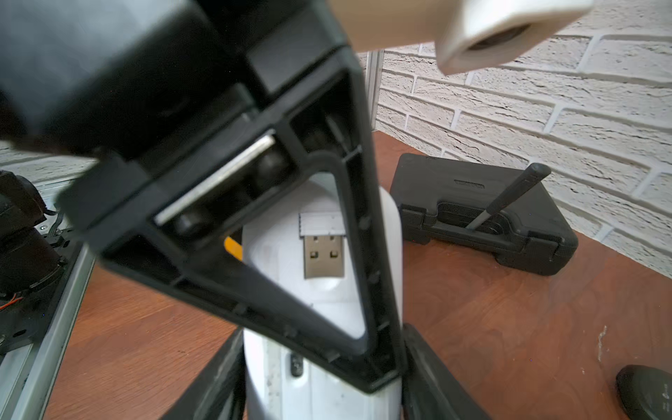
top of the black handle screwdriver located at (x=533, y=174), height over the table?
151 mm
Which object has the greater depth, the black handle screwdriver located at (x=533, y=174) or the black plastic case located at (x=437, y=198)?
the black plastic case
